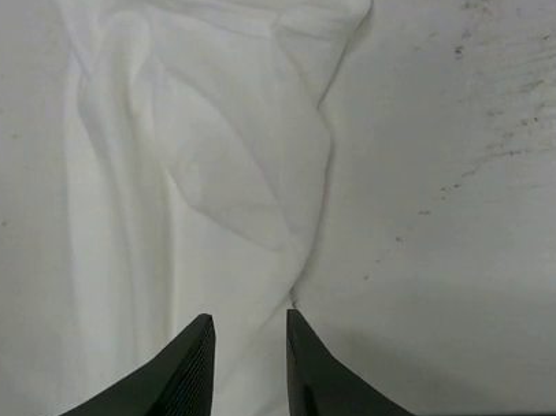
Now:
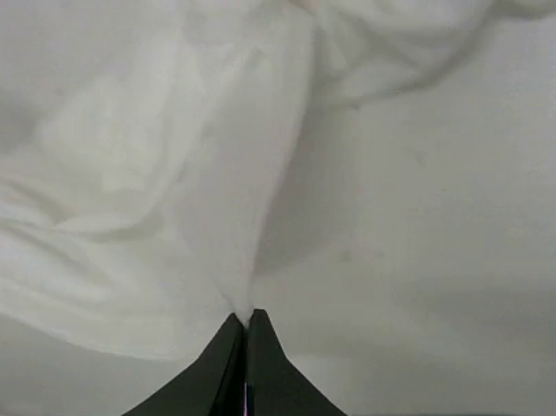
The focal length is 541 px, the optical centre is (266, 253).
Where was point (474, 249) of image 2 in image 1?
out of view
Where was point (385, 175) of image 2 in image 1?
hidden
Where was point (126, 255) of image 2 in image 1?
out of view
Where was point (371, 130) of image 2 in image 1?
hidden
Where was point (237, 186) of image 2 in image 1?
hidden
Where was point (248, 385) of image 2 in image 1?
on the gripper
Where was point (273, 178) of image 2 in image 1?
hidden
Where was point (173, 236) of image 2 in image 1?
hidden
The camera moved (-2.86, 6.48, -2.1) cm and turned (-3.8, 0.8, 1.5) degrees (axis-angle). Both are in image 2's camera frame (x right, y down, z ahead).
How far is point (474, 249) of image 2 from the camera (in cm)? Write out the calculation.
In image 1: out of view, so can't triangulate
Depth ≈ 19.9 cm
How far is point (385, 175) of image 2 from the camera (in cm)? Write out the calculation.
In image 1: hidden, so can't triangulate
Depth ≈ 21.4 cm
